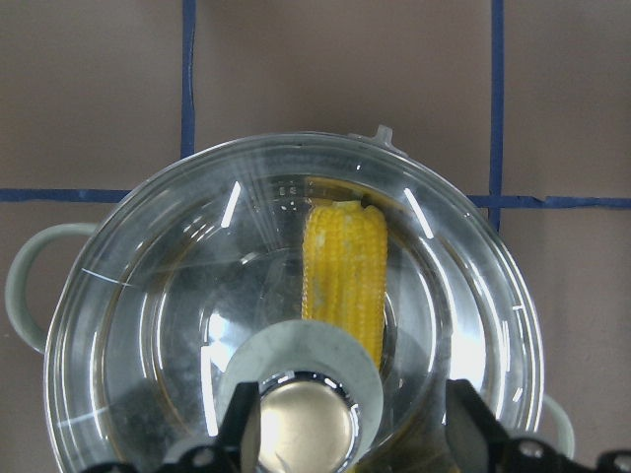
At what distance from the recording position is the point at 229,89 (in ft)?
1.14

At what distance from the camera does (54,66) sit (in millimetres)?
342

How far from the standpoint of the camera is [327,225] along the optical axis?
260 mm

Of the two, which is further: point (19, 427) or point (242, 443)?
point (19, 427)

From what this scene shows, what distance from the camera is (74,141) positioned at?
34.5 cm

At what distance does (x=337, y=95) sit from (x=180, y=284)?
7.20 inches

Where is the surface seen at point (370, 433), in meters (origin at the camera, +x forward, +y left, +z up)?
(0.182, -0.021, -0.078)

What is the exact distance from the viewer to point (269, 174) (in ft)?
0.75

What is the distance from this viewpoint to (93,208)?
0.35 metres

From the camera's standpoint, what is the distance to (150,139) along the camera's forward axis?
13.65 inches

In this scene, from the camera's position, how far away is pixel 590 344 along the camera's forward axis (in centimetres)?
36.6

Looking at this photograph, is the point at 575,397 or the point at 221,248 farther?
the point at 575,397

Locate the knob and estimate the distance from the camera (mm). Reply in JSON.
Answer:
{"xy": [306, 423], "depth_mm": 160}

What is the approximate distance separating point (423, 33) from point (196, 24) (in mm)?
173

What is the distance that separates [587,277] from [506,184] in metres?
0.10

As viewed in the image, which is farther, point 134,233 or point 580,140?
point 580,140

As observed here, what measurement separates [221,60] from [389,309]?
223 mm

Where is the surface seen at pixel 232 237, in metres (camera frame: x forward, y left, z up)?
(0.292, 0.054, -0.001)
